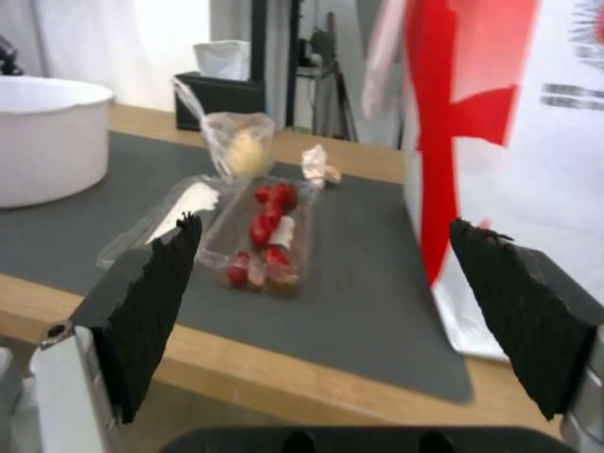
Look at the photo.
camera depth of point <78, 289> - 28 centimetres
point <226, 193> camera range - 45 centimetres
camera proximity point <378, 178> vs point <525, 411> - point <525, 411>
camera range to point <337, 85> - 270 centimetres
